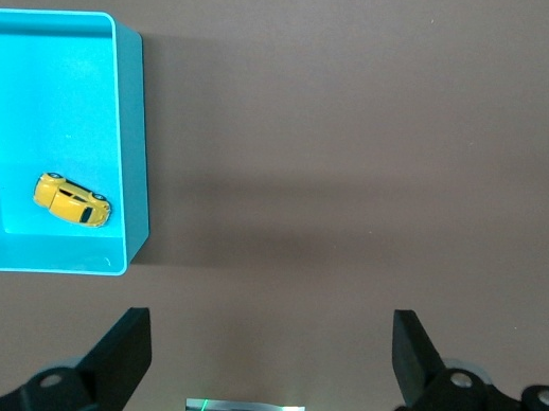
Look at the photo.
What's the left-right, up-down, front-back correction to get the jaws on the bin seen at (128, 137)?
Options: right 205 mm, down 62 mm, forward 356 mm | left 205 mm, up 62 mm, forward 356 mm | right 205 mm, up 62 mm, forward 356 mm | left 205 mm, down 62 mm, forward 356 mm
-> left 205 mm, up 62 mm, forward 356 mm
